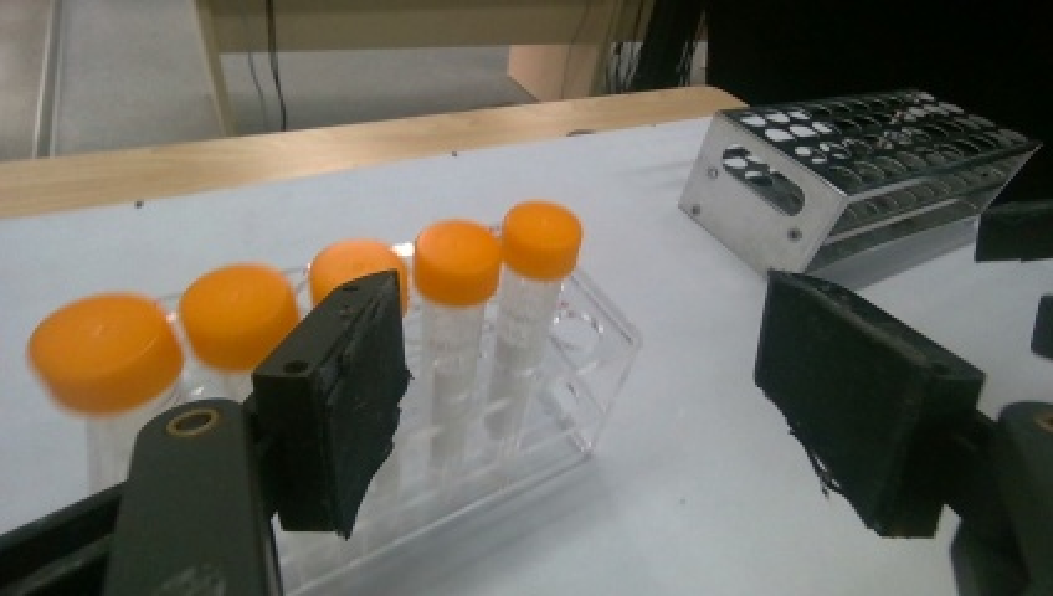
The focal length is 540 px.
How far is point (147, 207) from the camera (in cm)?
30.3
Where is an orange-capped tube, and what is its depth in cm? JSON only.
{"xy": [348, 259], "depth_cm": 11.7}
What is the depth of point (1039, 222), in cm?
21.4
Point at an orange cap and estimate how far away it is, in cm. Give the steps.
Pixel: (103, 346)
Edges: (79, 302), (132, 406)
Size in pixels = sqrt((132 - 79)**2 + (406 - 302)**2) = 117 px
Actual size ~ 2.1 cm
Depth = focal length * actual size / size in pixels = 540 * 2.1 / 117 = 9.7 cm
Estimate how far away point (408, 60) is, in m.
2.31
